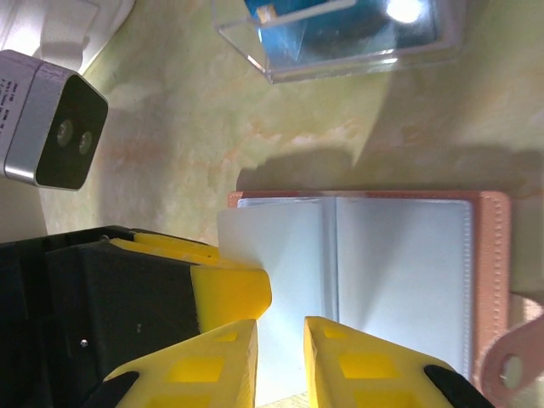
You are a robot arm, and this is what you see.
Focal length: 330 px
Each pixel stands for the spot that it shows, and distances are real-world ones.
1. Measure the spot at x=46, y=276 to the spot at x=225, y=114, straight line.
15.6 cm
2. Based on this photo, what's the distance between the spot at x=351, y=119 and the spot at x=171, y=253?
10.9 cm
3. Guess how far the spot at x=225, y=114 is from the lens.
23.0 cm
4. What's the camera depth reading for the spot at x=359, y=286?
16.1 cm
